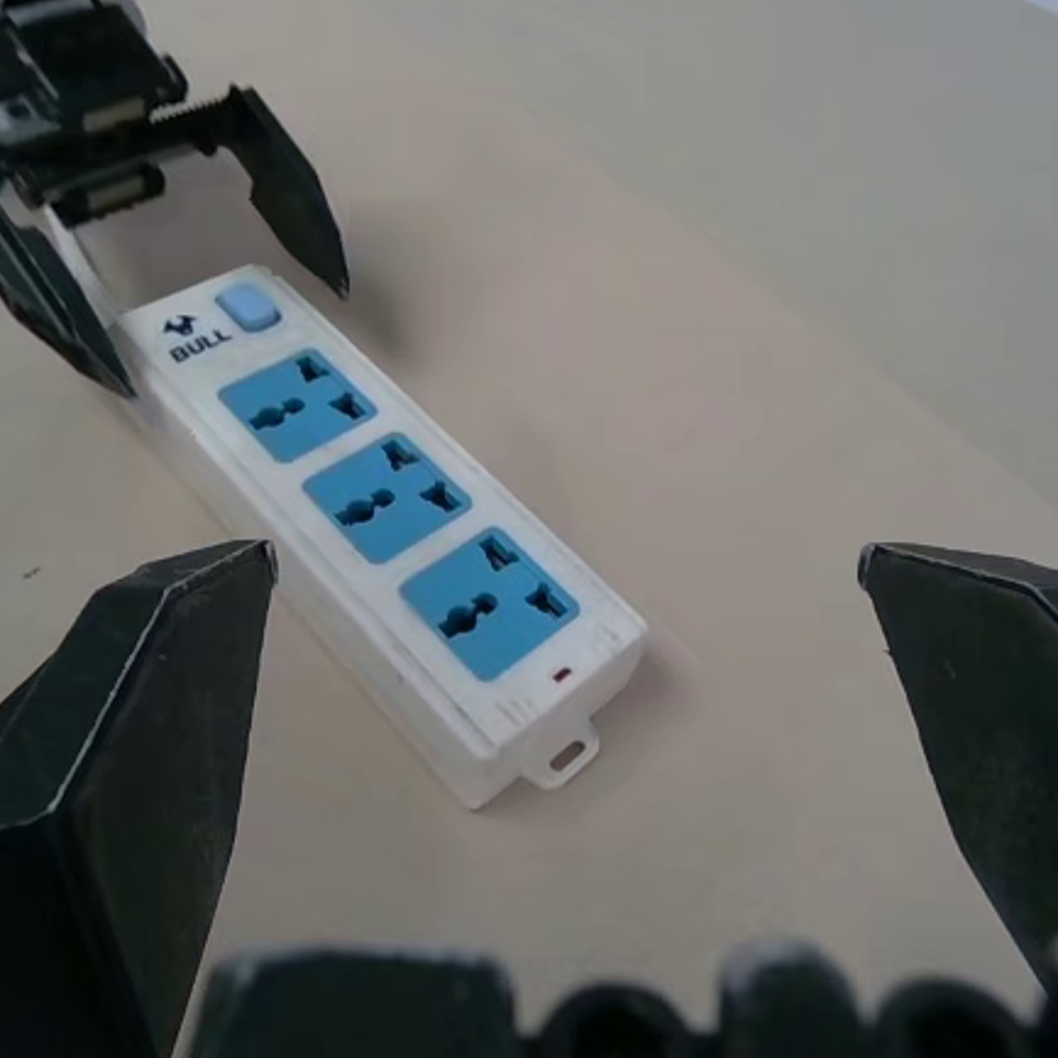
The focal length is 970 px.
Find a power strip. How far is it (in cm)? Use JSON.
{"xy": [475, 629], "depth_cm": 23.5}
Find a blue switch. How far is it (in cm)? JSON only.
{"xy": [248, 306], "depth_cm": 29.8}
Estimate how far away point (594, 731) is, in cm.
25.3
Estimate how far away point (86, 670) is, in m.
0.068
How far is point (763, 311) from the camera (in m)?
0.391
